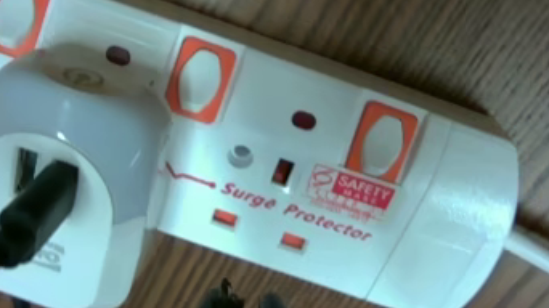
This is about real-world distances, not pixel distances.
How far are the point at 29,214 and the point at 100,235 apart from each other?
0.024m

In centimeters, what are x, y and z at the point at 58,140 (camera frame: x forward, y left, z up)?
(11.3, 4.8, 0.3)

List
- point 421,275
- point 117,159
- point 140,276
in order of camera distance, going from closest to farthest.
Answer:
point 117,159
point 421,275
point 140,276

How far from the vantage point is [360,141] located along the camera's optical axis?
147mm

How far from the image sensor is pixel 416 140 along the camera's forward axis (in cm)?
14.7

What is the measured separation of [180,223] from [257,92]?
0.163 ft

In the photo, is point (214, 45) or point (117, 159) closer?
point (117, 159)

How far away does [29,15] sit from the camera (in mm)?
138

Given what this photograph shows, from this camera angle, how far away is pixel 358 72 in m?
0.157

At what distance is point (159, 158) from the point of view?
12.6cm

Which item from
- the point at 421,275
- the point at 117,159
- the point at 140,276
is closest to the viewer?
the point at 117,159

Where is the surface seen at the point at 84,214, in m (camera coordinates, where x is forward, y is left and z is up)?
(0.122, 0.045, -0.014)

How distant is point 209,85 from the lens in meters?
0.143

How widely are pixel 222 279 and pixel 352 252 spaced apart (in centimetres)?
6.4

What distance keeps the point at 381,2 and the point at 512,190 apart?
0.066 meters

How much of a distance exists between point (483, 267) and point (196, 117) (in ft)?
0.320

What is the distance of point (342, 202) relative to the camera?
155mm

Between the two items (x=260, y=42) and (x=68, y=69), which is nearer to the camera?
(x=68, y=69)

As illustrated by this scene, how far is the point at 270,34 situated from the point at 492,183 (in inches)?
3.06

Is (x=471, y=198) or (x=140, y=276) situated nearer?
(x=471, y=198)

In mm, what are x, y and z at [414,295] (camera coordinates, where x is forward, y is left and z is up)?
(168, -44, -45)

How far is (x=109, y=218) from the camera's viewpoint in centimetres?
12.2

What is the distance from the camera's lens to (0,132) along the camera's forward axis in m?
0.115
